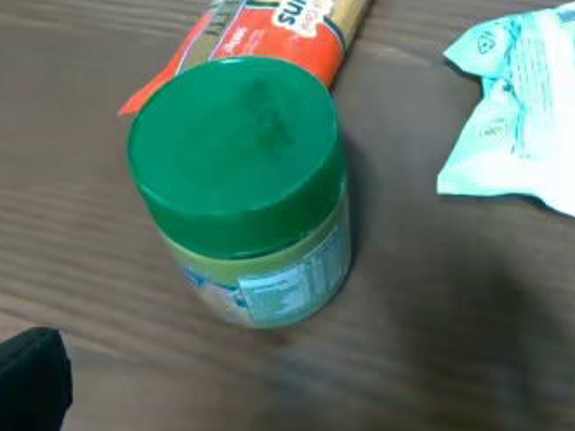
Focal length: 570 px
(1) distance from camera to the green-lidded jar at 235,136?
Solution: 17.1 centimeters
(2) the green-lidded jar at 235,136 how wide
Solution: 5.9 centimeters
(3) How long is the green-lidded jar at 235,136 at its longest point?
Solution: 9.5 centimeters
